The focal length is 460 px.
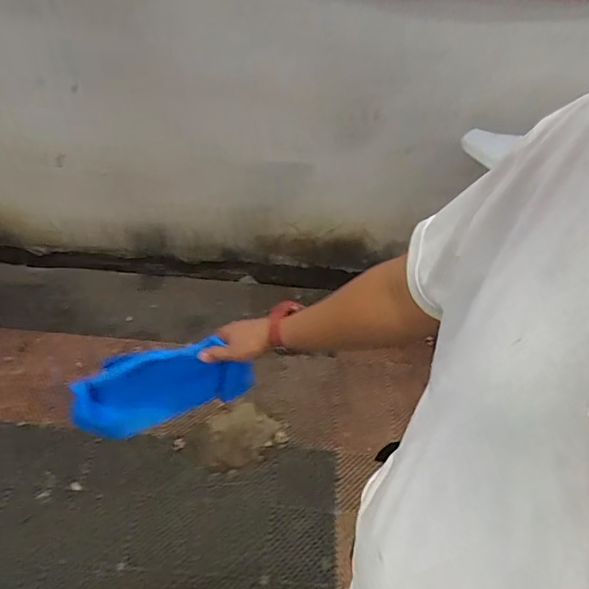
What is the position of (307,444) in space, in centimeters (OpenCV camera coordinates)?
(4.5, 51.4, 156.3)

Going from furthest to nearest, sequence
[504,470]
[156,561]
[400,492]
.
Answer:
[156,561], [400,492], [504,470]

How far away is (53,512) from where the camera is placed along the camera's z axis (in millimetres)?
1350

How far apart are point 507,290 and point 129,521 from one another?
4.611ft

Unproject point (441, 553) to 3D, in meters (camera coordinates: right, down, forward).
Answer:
(0.095, 0.166, 0.292)

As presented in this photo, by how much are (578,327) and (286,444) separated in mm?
1428

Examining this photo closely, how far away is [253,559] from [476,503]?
1.230 m

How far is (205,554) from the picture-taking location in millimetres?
1297

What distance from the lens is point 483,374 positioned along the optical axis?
11.12 inches

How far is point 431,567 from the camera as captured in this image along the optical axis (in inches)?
11.96

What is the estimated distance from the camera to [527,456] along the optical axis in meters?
0.235

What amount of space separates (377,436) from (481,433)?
4.604 ft

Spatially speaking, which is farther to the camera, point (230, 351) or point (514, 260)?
point (230, 351)

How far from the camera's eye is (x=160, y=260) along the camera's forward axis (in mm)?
2259

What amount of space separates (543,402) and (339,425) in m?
1.458

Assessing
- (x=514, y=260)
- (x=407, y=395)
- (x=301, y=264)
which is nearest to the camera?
(x=514, y=260)

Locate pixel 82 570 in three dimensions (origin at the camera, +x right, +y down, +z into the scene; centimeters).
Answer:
(-57.8, 75.2, 124.1)

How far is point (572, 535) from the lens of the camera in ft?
0.656

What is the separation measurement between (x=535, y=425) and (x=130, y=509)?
142.6 centimetres

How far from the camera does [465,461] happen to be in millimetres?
285

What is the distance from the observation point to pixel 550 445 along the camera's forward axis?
0.220m

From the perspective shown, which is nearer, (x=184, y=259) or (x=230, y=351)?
(x=230, y=351)

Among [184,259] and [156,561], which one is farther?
[184,259]
